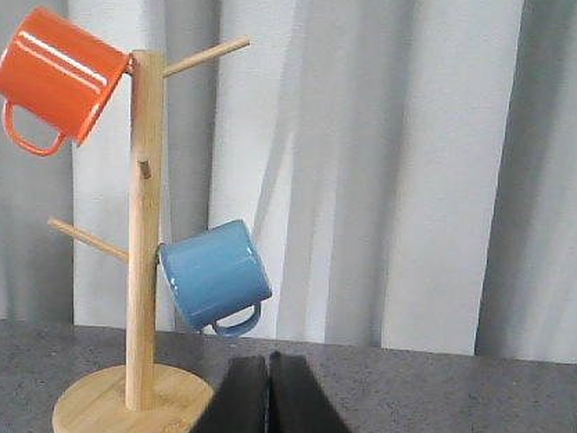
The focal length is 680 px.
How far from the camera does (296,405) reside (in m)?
0.09

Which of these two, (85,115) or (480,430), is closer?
(85,115)

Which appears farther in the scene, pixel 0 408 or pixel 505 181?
pixel 505 181

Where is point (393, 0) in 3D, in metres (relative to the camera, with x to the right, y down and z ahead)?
(0.092, -0.189, 0.614)

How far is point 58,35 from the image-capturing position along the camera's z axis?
436mm

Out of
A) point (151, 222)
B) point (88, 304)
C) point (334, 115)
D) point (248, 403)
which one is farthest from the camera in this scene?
point (88, 304)

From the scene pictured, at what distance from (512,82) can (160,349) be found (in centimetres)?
40.7

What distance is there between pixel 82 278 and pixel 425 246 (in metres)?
0.34

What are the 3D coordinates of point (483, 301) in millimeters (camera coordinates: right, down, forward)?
(200, 88, 709)

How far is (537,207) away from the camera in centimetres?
66.6

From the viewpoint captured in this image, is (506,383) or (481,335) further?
(481,335)

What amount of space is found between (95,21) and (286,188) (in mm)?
221

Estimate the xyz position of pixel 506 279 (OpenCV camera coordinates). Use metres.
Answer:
(0.221, 0.064, 0.700)

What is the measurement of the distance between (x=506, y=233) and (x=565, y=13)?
207 millimetres

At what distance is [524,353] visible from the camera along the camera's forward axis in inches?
28.04

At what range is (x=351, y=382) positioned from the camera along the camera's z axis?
2.077ft

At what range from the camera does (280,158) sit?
626 mm

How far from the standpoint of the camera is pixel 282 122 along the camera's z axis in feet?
2.01

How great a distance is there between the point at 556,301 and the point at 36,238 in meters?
0.53

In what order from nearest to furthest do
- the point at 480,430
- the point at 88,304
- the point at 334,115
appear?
the point at 480,430, the point at 334,115, the point at 88,304

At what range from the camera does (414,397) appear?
0.62 meters

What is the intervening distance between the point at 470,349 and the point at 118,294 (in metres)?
0.36

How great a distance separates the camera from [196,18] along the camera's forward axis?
61.7 centimetres
